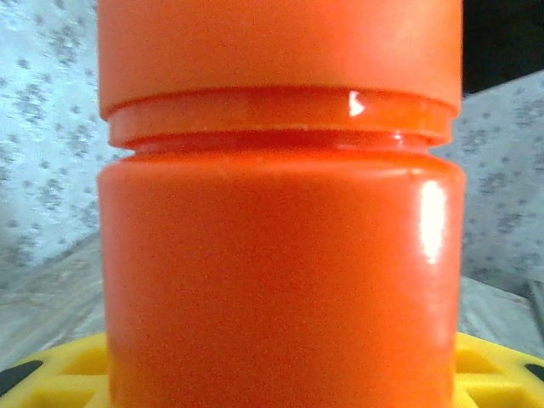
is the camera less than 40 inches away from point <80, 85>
yes

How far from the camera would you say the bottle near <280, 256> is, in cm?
The depth is 4.3 centimeters.

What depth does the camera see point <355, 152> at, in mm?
It's about 46 millimeters away.

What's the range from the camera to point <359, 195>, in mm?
The camera is 43 millimeters from point <359, 195>.

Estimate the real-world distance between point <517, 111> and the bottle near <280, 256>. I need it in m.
0.658 meters

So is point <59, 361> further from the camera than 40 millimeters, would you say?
yes

